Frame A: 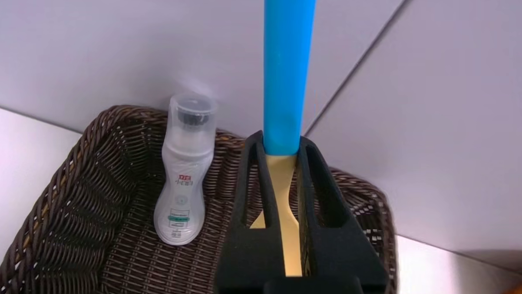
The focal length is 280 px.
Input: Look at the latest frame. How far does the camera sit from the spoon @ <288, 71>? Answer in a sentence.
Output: Along the camera's viewing axis, the spoon @ <288, 71> is 9.6cm out.
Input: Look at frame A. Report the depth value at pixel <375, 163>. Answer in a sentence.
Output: The camera sees pixel <375, 163> at a depth of 27.3cm.
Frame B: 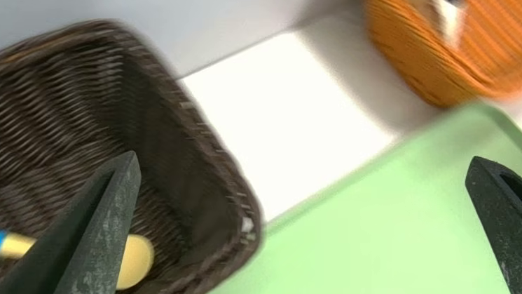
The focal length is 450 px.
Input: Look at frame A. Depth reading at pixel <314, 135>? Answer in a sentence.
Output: The distance from the camera to pixel <314, 135> is 25.7cm.
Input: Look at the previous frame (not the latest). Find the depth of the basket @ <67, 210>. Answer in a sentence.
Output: The distance between the lens and the basket @ <67, 210> is 22.2cm.
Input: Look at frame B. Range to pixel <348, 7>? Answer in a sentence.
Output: The z-distance from the camera to pixel <348, 7> is 51.6cm.
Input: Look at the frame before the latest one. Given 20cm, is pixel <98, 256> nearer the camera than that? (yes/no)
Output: No
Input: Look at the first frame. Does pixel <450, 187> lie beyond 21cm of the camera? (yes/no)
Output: Yes
